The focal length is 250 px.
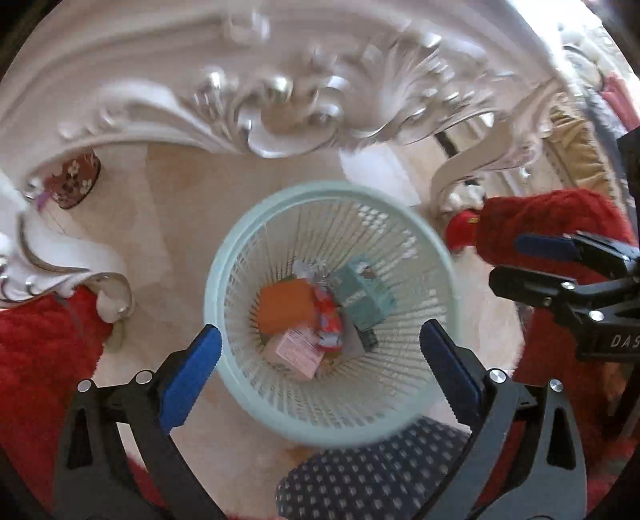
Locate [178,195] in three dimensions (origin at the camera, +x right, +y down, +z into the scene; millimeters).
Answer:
(-284, -131, 428)

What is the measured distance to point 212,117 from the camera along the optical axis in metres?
0.121

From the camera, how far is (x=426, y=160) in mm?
636

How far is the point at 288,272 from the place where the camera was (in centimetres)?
32.1

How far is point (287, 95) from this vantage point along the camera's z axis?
12.5 centimetres

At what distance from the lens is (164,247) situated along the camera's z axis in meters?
0.393

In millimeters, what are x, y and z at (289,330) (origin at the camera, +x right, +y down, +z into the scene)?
(-36, 85, 289)

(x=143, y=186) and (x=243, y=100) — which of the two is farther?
(x=143, y=186)

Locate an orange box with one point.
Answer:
[284,308]

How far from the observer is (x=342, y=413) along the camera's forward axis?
0.205m

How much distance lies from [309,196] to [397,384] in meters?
0.217

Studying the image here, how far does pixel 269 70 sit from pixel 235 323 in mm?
205

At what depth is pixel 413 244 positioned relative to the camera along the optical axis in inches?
10.20

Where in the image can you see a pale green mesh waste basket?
(224, 276)

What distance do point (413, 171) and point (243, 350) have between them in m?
0.605

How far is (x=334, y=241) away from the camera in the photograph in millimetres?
302

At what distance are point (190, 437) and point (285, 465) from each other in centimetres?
17.6

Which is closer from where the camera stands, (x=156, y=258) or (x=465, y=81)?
(x=465, y=81)

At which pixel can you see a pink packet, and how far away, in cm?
(294, 352), 28.3 cm

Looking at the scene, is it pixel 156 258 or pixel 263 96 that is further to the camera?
pixel 156 258
